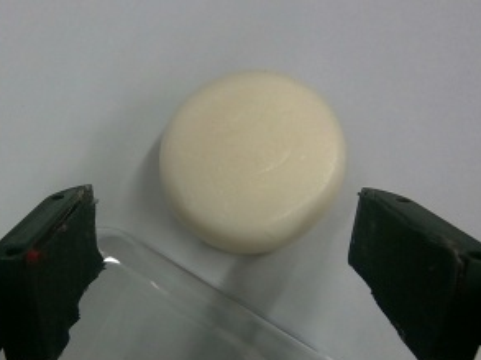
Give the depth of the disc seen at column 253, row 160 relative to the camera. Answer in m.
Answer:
About 0.122 m
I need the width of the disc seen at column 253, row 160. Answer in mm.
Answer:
About 67 mm
